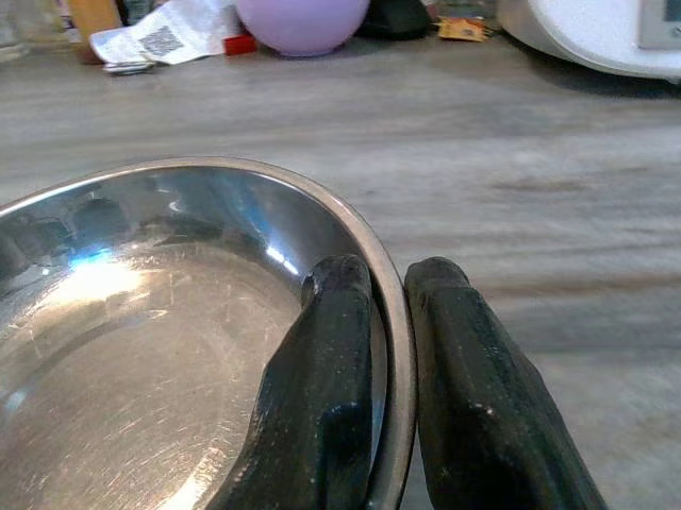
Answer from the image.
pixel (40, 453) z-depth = 11.8 cm
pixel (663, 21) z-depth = 28.9 cm
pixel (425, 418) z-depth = 7.2 cm
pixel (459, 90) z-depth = 33.6 cm
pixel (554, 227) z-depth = 18.6 cm
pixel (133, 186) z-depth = 16.4 cm
